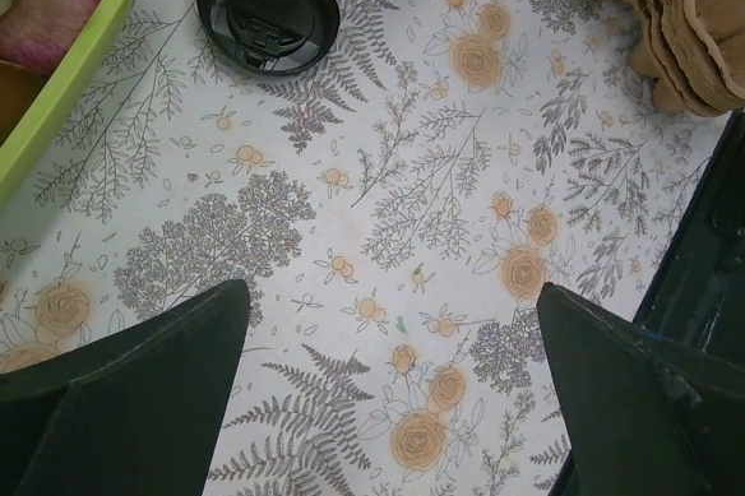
1. What's the left-right separation from the fingertips to the green tub at (89, 38)?
146 millimeters left
2. how far left-right is the cup carrier at (697, 13) relative to the hand
241 millimeters right
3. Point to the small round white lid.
small round white lid not visible
4. Point to the black lid.
(268, 10)
